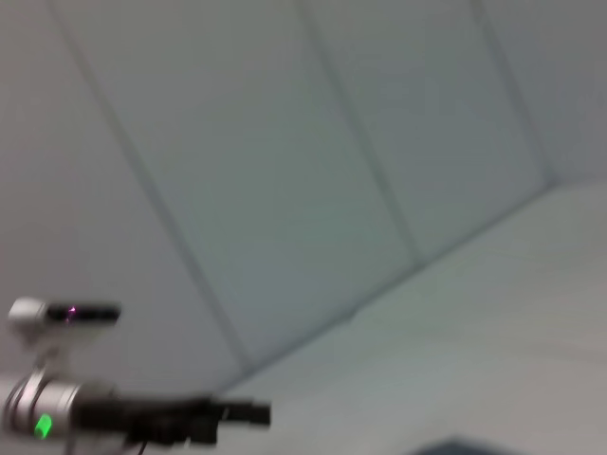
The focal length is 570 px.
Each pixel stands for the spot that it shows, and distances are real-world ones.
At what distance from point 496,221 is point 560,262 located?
0.270 meters

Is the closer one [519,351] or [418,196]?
[519,351]

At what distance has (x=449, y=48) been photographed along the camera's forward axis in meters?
1.028

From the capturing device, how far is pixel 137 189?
2.796 feet

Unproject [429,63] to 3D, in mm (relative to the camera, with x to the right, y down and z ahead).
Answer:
(211, -292, 1022)

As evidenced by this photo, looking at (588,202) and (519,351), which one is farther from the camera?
(588,202)

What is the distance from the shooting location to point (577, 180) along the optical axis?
42.54 inches

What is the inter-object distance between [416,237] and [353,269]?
140 millimetres

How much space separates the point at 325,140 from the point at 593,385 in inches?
22.53

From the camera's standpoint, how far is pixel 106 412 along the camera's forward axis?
53.8 centimetres

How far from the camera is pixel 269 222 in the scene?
3.050ft

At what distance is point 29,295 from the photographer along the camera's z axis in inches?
31.14

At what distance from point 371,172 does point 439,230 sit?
176 millimetres

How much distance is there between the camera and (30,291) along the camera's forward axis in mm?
787

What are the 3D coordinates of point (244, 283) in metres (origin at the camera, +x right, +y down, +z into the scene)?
(-0.104, 0.087, 0.907)

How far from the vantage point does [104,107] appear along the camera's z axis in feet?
2.760

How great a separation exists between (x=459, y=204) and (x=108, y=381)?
26.35 inches

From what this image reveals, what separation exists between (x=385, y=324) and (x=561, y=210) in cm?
40.4

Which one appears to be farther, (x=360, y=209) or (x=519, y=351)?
(x=360, y=209)

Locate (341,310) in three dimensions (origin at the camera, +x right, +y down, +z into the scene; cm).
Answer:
(5.5, 13.9, 97.9)

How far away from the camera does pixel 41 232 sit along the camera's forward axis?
79.7 centimetres
